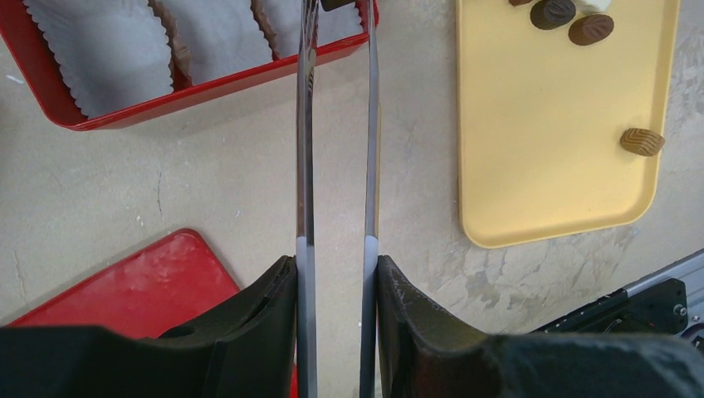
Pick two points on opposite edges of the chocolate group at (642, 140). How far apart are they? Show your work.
Physical size ≈ 2.4 cm
Edge pixels: (638, 154), (646, 129)
Size in the image = √((646 − 638)² + (154 − 129)²) = 26 px
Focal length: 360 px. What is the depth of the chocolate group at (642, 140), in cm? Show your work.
Depth = focal length × physical size ÷ size in the image = 360 × 2.4 ÷ 26 = 33.2 cm
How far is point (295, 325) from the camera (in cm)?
12.8
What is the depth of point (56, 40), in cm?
21.9
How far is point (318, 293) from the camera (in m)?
0.319
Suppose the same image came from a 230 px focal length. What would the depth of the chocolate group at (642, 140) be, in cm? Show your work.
Depth = focal length × physical size ÷ size in the image = 230 × 2.4 ÷ 26 = 21.2 cm
